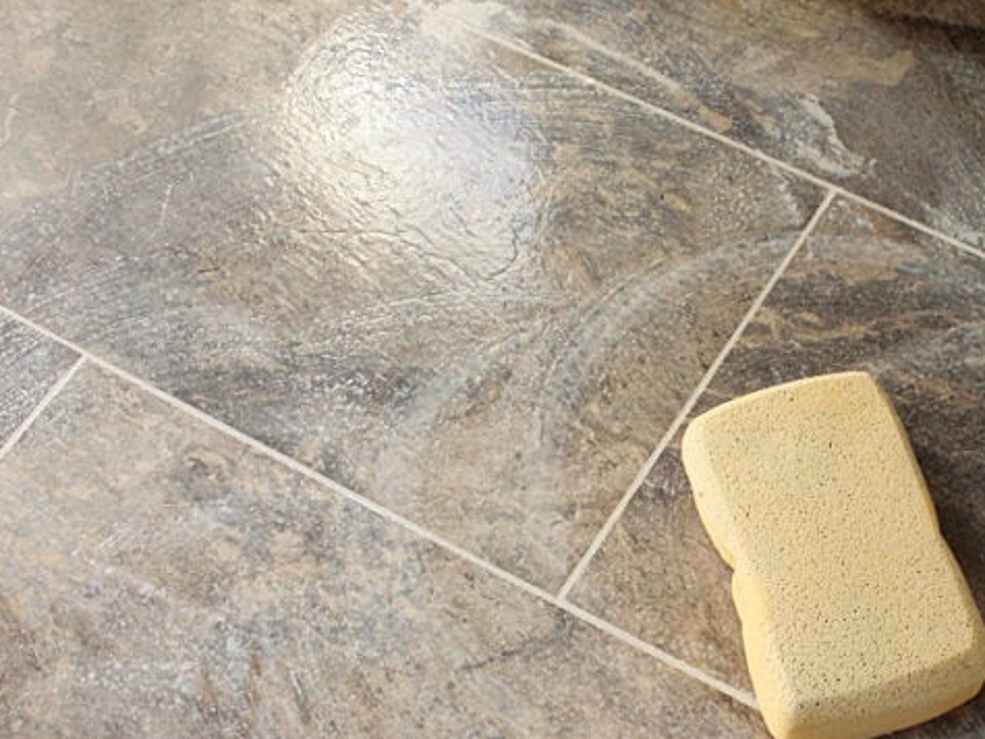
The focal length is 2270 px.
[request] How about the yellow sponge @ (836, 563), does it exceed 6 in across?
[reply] no
